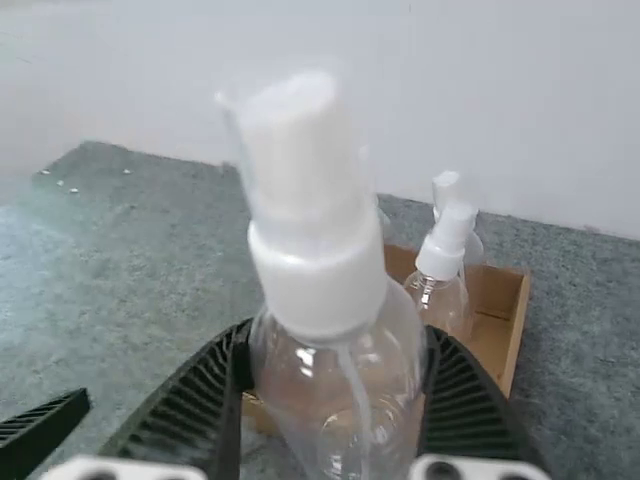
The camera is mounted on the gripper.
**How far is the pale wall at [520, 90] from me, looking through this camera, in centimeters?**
45.1 centimeters

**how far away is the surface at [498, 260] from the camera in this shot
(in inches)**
17.8 inches

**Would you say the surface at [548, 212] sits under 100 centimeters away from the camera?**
yes

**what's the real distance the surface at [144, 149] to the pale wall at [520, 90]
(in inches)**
22.6 inches

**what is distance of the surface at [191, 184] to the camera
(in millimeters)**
632 millimeters

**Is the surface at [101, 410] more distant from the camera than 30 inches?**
no

